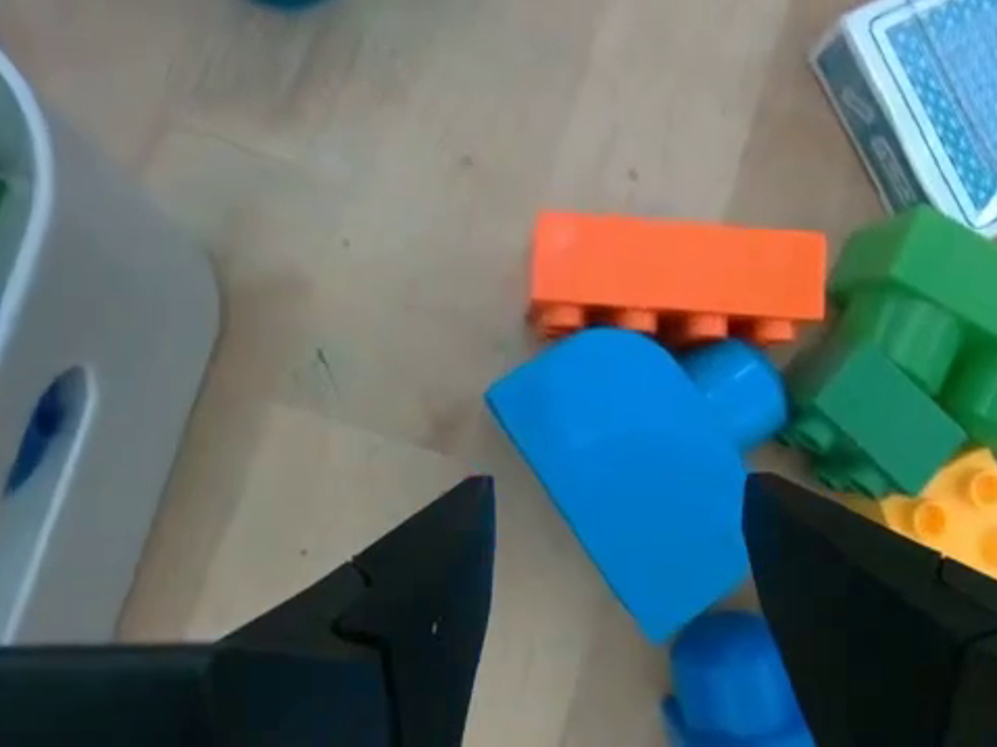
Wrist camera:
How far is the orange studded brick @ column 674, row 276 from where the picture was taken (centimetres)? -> 14.3 cm
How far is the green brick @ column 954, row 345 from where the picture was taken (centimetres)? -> 15.4 cm
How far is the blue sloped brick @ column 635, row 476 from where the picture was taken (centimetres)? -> 13.8 cm
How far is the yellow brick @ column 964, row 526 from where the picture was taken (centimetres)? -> 15.5 cm
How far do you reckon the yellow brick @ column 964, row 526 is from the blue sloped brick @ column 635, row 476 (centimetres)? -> 8.2 cm
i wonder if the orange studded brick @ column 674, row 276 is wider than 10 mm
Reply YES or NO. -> YES
